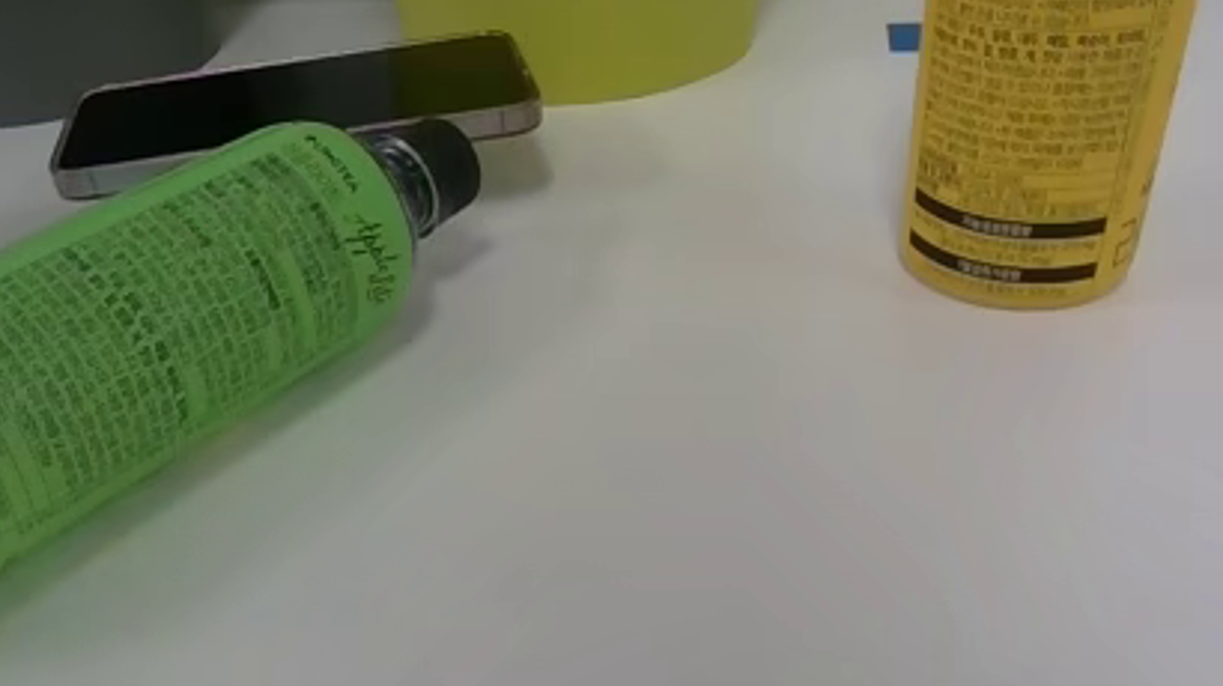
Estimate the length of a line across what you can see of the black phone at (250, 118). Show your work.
Physical span ≈ 16.0 cm
Edges: (57, 148), (529, 77)
Span in pixels = √((529 - 57)² + (148 - 77)²) = 477 px
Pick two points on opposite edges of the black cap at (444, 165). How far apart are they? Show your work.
Physical span ≈ 2.8 cm
Edges: (428, 121), (461, 211)
Span in pixels = √((461 - 428)² + (211 - 121)²) = 96 px
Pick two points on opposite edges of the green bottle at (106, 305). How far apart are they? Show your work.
Physical span ≈ 5.9 cm
Edges: (60, 226), (188, 448)
Span in pixels = √((188 - 60)² + (448 - 226)²) = 256 px
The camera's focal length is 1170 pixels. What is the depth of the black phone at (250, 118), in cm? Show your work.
Depth = focal length × physical span / span in pixels = 1170 × 16.0 / 477 = 39.2 cm
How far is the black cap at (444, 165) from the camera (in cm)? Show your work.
Depth = focal length × physical span / span in pixels = 1170 × 2.8 / 96 = 34.1 cm
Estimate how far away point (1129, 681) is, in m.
0.216
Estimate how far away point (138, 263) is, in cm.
26.8
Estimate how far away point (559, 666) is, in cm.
23.3
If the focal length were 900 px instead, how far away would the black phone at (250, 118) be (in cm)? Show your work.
Depth = focal length × physical span / span in pixels = 900 × 16.0 / 477 = 30.2 cm
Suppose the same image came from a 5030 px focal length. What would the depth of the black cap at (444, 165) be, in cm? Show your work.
Depth = focal length × physical span / span in pixels = 5030 × 2.8 / 96 = 146.7 cm
